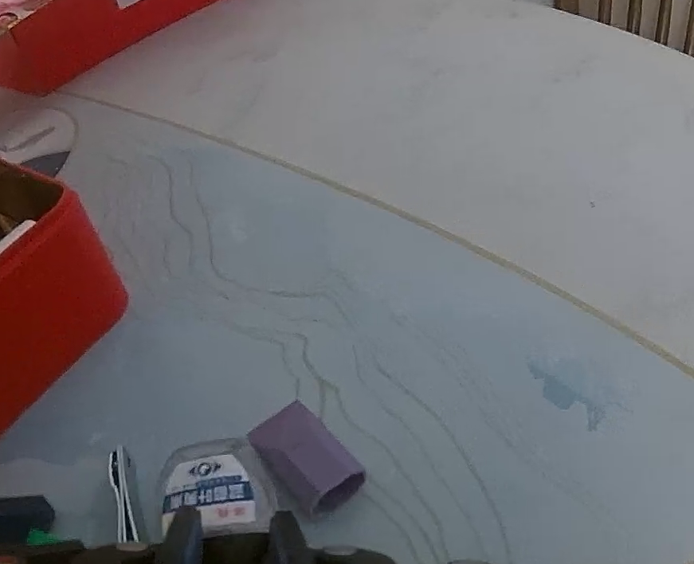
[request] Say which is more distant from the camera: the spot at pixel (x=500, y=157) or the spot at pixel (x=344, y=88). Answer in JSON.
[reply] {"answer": "spot at pixel (x=344, y=88)"}
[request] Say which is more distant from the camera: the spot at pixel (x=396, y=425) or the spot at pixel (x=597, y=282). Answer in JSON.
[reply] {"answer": "spot at pixel (x=597, y=282)"}
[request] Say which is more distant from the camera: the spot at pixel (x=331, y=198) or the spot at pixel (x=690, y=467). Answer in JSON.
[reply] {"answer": "spot at pixel (x=331, y=198)"}
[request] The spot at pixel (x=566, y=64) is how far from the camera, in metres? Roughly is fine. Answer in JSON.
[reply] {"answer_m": 0.38}
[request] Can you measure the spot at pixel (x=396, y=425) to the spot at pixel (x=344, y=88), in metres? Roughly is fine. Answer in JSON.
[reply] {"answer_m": 0.25}
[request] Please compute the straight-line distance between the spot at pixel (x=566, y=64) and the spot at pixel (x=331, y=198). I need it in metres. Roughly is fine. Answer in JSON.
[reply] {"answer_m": 0.22}
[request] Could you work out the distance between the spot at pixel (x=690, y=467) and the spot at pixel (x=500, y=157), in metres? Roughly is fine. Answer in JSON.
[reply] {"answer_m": 0.18}
